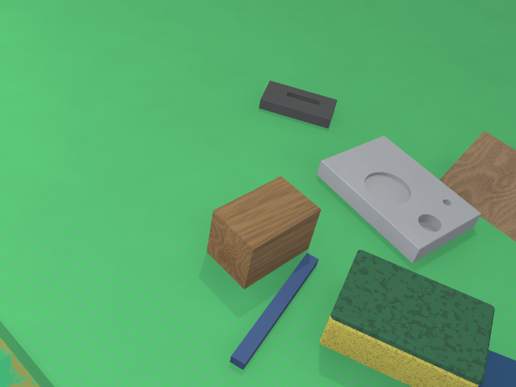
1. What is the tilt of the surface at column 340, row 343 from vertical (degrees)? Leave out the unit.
0
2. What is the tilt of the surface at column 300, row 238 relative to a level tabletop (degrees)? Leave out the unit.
90
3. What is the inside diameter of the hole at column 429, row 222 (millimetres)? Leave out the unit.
19
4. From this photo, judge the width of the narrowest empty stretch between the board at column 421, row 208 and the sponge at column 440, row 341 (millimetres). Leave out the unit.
43
